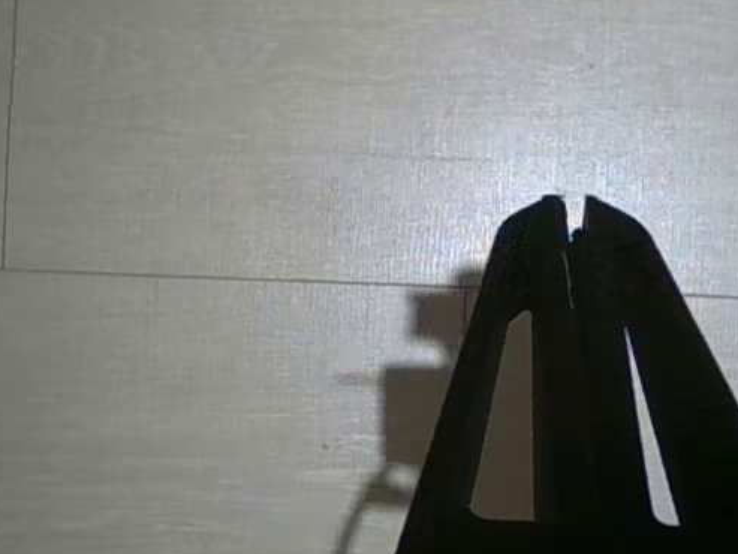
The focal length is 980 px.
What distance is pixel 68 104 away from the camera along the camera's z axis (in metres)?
0.63

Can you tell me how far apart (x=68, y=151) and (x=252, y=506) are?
249 millimetres

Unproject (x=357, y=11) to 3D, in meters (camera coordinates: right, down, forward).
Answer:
(-0.005, -0.164, 0.602)

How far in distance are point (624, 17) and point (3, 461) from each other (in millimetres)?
474

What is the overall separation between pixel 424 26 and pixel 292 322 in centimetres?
19.9

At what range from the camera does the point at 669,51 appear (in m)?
0.57

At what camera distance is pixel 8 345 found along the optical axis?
2.089 ft

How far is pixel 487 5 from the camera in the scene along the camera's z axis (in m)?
0.59

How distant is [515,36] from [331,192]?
14.8 centimetres

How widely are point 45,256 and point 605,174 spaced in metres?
0.35

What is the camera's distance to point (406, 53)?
59.7 centimetres

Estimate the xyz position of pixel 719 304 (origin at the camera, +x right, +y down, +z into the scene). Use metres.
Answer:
(0.213, 0.016, 0.566)

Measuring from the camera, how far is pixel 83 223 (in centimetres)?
62.9

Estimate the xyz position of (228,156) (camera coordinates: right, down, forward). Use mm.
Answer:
(-84, -75, 614)

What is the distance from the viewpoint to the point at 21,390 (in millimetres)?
635

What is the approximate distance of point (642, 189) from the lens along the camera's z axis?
1.884 ft

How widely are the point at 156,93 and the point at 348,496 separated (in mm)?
276

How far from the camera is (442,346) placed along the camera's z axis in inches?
23.34
